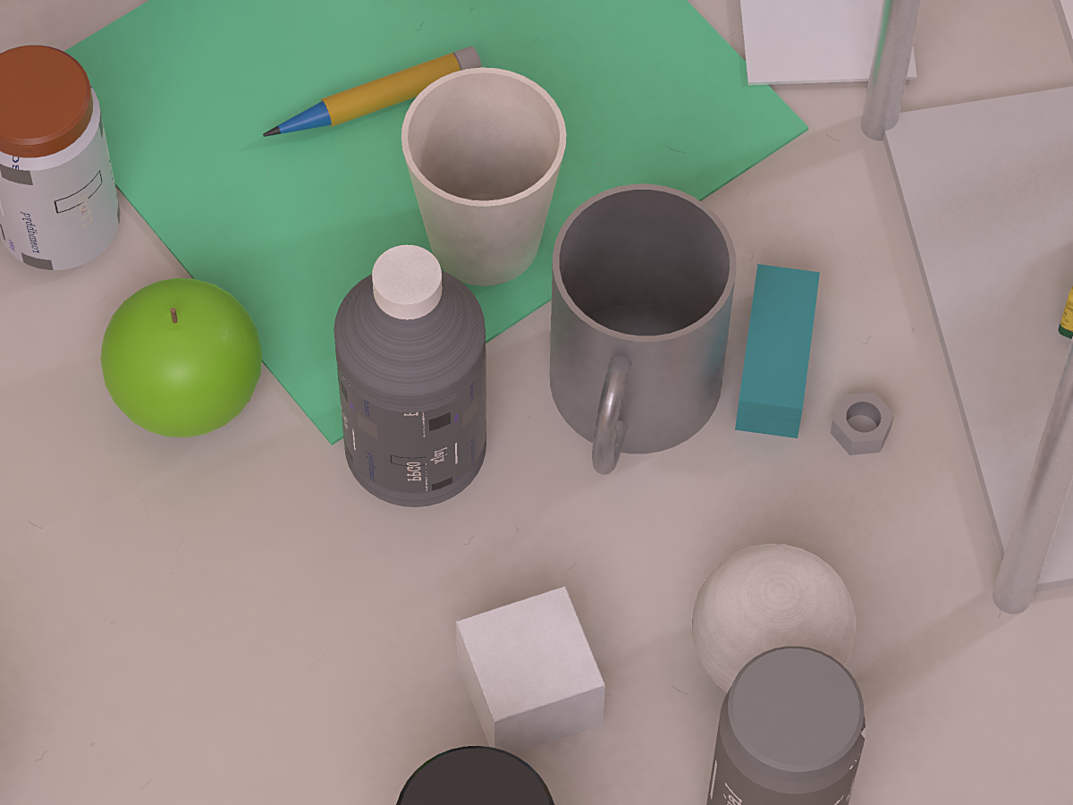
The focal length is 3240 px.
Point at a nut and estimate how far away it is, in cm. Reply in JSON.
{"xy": [869, 410], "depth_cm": 154.4}
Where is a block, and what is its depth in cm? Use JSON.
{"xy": [530, 672], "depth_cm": 143.5}
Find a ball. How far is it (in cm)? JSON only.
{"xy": [770, 609], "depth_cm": 142.1}
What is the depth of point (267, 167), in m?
1.61
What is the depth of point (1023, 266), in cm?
158.0
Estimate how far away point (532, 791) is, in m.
1.34
